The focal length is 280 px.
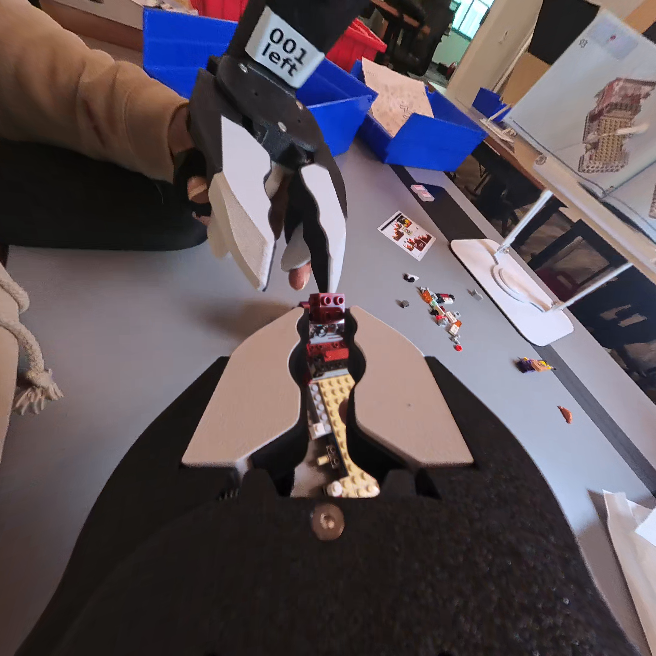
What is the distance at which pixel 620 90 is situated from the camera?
326mm

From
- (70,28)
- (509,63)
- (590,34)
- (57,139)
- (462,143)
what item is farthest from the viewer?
(509,63)

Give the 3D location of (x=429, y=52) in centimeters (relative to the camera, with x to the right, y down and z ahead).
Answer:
(116.3, -314.6, 313.8)

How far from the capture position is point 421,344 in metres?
0.325

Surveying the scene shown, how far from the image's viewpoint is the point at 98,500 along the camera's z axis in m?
0.056

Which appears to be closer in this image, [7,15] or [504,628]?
[504,628]

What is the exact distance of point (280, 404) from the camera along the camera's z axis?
7.7cm

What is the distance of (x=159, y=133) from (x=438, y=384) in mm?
264

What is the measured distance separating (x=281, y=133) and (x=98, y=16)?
22.19 inches

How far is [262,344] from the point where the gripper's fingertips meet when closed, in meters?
0.052

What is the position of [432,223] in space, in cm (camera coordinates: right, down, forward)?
(19.5, -19.6, 51.6)

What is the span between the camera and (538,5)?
3547 millimetres

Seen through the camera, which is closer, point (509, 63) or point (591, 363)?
point (591, 363)

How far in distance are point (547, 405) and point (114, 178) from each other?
1.799 ft

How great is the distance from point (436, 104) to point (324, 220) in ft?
2.736

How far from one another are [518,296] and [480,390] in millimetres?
239

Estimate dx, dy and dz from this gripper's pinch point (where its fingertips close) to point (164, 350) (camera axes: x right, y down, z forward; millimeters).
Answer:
(-129, 26, 73)

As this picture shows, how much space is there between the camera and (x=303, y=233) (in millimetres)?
169

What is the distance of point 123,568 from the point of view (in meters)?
0.044

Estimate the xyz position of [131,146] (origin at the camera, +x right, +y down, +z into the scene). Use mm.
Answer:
(-158, -146, 222)

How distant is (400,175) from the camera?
0.591 metres

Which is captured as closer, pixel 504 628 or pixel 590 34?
pixel 504 628

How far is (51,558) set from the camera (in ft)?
0.459

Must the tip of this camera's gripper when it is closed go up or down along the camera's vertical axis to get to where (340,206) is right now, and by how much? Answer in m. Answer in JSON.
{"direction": "up", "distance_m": 0.070}

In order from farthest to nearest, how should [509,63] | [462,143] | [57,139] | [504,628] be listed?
[509,63] → [462,143] → [57,139] → [504,628]

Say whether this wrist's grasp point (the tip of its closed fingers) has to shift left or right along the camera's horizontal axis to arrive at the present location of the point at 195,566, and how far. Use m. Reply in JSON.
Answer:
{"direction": "left", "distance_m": 0.021}

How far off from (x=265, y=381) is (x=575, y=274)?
11.847ft
